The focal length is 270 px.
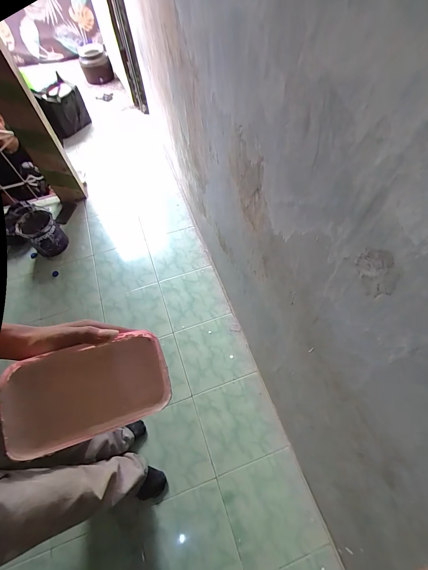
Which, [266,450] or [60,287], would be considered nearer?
[266,450]

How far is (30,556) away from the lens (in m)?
0.92

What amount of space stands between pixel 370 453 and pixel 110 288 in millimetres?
1272

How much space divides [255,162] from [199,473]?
105.6 cm

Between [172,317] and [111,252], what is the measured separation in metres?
0.53

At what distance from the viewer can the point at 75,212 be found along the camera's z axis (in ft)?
5.46

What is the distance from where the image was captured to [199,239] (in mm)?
1534

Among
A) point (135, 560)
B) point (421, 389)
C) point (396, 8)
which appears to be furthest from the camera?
point (135, 560)

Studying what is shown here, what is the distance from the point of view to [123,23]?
171.6 centimetres

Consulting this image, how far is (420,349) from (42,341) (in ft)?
1.49

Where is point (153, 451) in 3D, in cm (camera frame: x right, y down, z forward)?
(-23.2, 63.6, 105.0)

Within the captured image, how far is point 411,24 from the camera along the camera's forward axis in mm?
222

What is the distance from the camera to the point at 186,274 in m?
1.43

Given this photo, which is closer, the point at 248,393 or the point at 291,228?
the point at 291,228

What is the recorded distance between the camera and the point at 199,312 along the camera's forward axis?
1347 mm

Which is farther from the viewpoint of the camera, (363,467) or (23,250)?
(23,250)

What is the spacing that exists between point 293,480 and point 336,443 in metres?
0.48

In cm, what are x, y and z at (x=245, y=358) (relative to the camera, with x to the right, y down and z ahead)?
(14.0, 32.9, 122.1)

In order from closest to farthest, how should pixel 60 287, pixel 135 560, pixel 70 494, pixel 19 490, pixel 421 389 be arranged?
pixel 421 389
pixel 19 490
pixel 70 494
pixel 135 560
pixel 60 287

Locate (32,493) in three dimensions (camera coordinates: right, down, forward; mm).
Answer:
(-339, 390, 514)

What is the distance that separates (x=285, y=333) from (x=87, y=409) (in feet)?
1.73

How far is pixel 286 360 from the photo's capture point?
2.666 feet

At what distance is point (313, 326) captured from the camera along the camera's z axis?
0.57 meters
